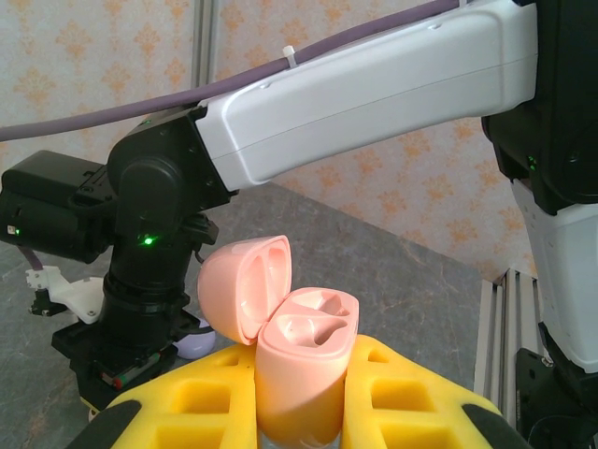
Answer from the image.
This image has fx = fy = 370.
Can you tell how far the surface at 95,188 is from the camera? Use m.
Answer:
0.241 m
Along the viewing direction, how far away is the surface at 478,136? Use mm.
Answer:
617 mm
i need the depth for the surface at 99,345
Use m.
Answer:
0.276 m
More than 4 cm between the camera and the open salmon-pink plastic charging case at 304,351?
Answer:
yes
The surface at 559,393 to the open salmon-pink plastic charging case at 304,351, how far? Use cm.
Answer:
44.3 cm
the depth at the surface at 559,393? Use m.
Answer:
0.383 m
